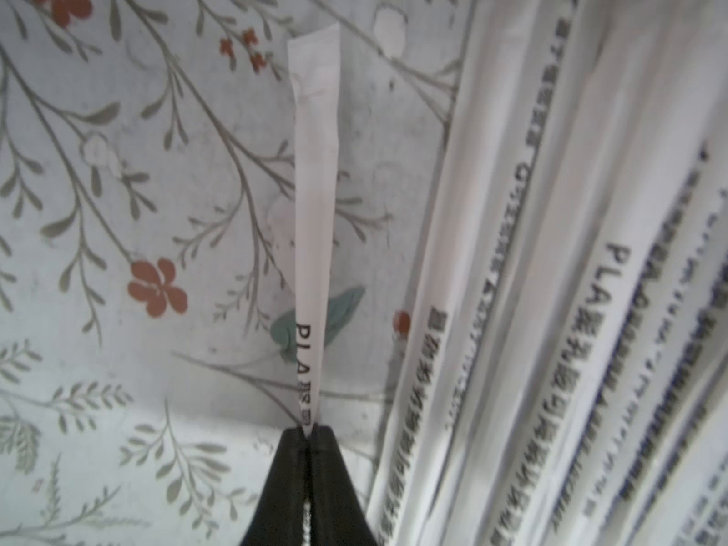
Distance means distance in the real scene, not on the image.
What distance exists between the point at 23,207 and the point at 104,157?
29 millimetres

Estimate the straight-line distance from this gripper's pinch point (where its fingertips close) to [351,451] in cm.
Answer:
1.3

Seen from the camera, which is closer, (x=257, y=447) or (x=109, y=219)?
(x=109, y=219)

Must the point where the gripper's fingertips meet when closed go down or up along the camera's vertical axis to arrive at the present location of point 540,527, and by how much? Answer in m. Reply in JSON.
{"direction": "down", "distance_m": 0.021}

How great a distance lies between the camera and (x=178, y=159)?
76mm

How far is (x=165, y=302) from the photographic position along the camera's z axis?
84mm

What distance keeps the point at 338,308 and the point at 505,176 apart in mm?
55

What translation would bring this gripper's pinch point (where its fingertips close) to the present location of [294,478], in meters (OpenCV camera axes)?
(0.000, -0.006, -0.027)

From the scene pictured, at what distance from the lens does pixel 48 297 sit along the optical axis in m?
0.079

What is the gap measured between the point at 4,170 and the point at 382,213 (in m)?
0.107

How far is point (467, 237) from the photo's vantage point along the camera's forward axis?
0.089m

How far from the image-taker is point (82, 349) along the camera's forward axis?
0.274ft

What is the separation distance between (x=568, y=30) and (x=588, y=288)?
2.28 inches

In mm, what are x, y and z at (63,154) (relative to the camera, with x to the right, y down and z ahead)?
(-83, -31, 72)

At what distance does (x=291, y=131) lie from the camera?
0.078 meters

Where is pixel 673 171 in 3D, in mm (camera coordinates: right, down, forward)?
(68, -21, 80)

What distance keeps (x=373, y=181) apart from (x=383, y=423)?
7.0cm

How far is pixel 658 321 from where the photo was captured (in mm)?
87

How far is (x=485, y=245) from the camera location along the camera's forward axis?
8.9 centimetres

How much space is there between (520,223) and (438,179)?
0.024 metres

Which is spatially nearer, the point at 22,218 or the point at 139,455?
the point at 22,218

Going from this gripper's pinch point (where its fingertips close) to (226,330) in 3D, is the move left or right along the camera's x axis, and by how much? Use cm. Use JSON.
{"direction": "left", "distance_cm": 2.6}

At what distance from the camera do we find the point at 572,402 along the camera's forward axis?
0.091 meters

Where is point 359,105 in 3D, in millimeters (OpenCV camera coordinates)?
(-2, -40, 79)
